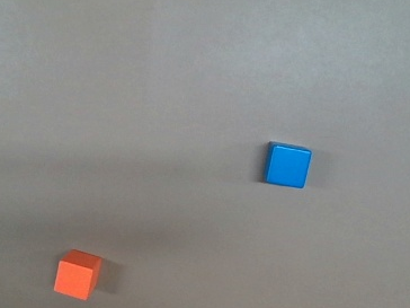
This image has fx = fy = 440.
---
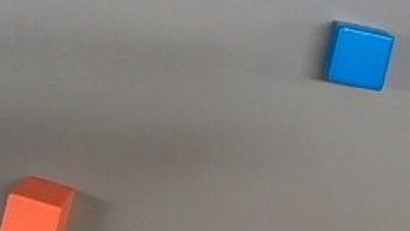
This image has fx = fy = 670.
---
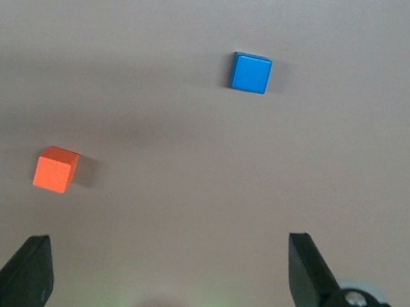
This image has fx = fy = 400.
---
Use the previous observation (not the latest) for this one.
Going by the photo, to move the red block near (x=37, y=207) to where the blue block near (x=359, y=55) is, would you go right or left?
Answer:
right
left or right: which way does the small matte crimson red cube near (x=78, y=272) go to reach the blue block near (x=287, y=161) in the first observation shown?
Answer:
right
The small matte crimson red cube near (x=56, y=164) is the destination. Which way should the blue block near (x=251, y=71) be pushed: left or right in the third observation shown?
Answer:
left
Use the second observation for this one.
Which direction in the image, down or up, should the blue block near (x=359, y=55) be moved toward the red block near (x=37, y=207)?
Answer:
down
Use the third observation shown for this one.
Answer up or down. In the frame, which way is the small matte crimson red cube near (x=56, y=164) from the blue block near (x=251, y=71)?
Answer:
down
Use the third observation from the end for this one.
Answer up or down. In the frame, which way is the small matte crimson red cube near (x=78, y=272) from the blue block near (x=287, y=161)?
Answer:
down
